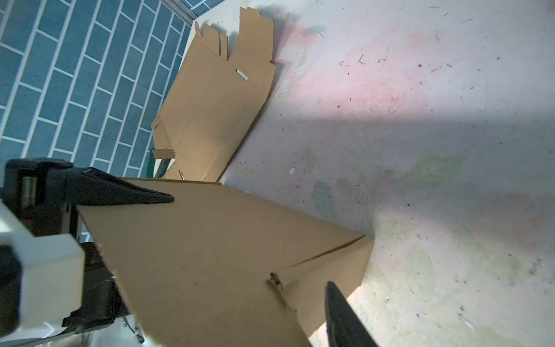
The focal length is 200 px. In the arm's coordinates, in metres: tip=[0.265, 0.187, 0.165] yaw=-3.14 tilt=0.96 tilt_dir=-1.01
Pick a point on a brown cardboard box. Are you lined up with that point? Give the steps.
Brown cardboard box: pixel (201, 283)
Where the gripper would land if lowered vertically: (280, 293)
Gap right in the image ≈ -0.020 m
Gap up in the image ≈ 0.006 m
Image right, in the arm's axes = (cos(yaw), sin(yaw)) = (cos(-3.14), sin(-3.14)) = (-1.000, -0.002)
Image up, in the arm's axes = (-sin(yaw), cos(yaw)) = (0.002, -1.000)
Move = gap right · image right + gap up · image up = -0.020 · (-1.000, -0.002) + 0.006 · (0.002, -1.000) = (0.020, -0.006) m
New position = tip + move = (0.265, 0.187) + (0.020, -0.006) = (0.285, 0.181) m
Distance to move = √(0.020² + (-0.006)²) = 0.021 m
Lined up (within 0.02 m)? 0.021 ≥ 0.02, so no
